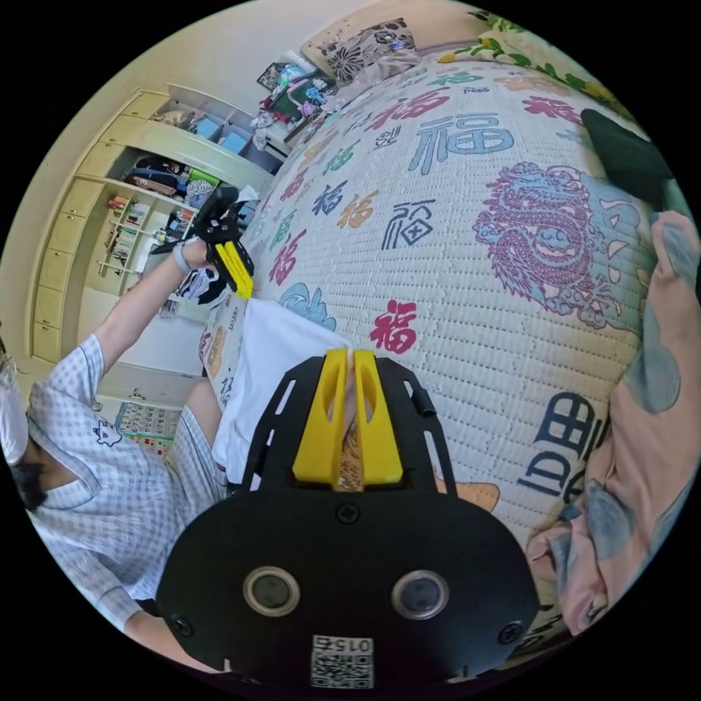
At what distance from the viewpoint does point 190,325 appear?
2.07 m

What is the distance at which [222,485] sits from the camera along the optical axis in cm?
41.5

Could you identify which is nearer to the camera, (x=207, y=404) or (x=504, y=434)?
(x=504, y=434)

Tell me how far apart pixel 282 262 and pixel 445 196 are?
27.5cm

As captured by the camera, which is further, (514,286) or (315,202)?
(315,202)

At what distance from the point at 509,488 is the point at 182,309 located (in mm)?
2510

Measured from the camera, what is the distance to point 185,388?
77.59 inches

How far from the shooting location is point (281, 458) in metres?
0.06

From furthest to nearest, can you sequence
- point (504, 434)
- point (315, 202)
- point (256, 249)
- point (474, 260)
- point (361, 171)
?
point (256, 249) > point (315, 202) > point (361, 171) > point (474, 260) > point (504, 434)

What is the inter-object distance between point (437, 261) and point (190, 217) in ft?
7.92

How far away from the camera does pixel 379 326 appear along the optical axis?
167 mm

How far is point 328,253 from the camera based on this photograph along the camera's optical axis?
0.772 feet

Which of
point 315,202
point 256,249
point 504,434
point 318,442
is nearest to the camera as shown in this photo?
point 318,442

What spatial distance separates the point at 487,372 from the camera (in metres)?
0.11

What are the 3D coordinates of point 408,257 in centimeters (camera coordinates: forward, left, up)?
(15.8, -5.0, 8.2)

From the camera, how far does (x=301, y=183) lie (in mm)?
394

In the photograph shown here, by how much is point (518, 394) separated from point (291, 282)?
0.29 metres

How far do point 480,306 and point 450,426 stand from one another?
0.08 meters

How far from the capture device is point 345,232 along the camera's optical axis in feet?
0.73

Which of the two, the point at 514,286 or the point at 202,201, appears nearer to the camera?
the point at 514,286

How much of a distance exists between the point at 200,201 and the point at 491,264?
245.4cm

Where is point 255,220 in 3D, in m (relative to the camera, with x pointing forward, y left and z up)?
(0.670, 0.372, 0.532)

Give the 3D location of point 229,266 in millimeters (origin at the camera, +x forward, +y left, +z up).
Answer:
(291, 198, 146)
